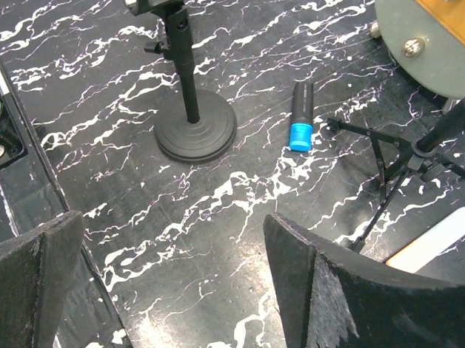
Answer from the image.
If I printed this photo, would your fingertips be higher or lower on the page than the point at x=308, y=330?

In the photo, the fingertips appear higher than the point at x=308, y=330.

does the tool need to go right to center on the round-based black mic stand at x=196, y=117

Yes.

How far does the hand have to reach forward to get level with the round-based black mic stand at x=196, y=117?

That'd be 0.241 m.

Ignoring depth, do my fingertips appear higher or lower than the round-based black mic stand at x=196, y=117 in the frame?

The fingertips are lower in the frame.

